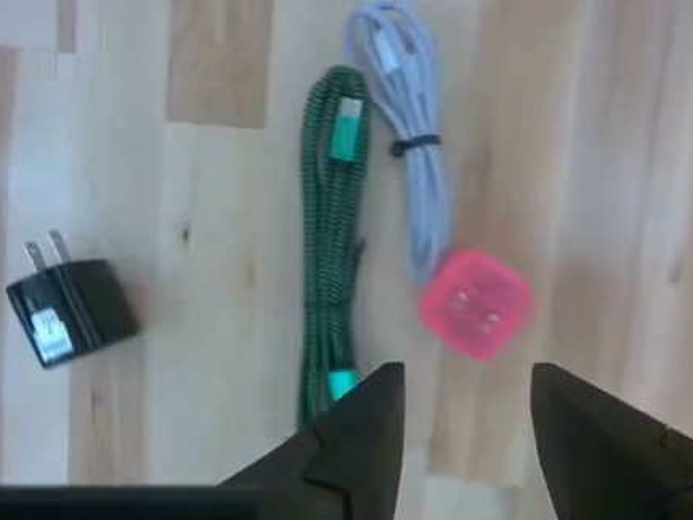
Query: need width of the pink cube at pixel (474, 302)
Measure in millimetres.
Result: I'd estimate 36 mm.
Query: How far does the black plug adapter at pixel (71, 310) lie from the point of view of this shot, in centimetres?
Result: About 21.3 cm from the camera.
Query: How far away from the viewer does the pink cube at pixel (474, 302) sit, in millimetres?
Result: 189 mm from the camera.
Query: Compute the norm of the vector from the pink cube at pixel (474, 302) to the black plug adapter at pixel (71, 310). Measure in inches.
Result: About 6.4 in.
